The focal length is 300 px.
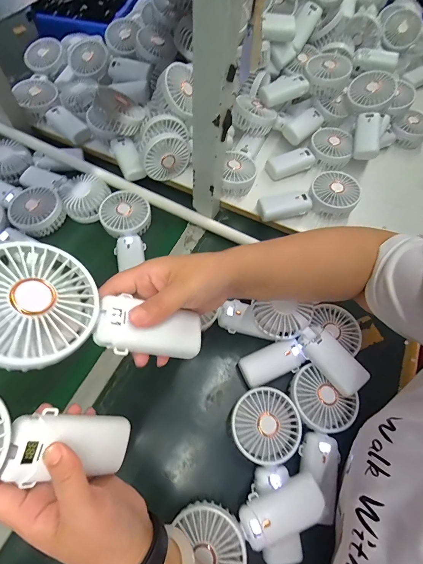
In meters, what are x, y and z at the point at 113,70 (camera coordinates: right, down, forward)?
(-0.210, -0.453, 0.641)

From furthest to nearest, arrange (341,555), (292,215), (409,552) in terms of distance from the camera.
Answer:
1. (292,215)
2. (341,555)
3. (409,552)

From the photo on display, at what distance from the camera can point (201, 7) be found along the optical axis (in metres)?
0.28

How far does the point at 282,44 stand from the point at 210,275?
0.57m

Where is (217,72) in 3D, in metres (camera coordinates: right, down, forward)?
(0.007, -0.226, 0.323)

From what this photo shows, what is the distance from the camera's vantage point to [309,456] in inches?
14.71

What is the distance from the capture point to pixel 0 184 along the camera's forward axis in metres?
0.56

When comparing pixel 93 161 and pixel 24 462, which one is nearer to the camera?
pixel 24 462

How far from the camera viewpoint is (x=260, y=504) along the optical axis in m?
0.33

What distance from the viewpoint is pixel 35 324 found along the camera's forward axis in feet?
0.65

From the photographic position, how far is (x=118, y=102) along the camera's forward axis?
517 mm

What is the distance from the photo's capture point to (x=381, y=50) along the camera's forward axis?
70.4 centimetres

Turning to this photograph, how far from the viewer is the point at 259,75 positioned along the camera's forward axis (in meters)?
0.61

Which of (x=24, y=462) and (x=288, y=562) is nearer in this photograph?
(x=24, y=462)

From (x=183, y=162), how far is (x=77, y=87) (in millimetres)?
303

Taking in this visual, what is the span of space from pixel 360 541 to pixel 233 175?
0.51 meters

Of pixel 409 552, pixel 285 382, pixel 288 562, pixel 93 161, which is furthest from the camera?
pixel 93 161

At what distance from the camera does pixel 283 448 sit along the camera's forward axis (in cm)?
37.0

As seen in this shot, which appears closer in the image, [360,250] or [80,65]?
[360,250]

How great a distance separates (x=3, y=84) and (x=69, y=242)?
0.30 metres

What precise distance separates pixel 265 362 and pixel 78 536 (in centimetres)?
28.9

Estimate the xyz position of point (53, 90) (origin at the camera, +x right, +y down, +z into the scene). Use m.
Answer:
(-0.327, -0.397, 0.619)

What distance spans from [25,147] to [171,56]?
36.0 centimetres
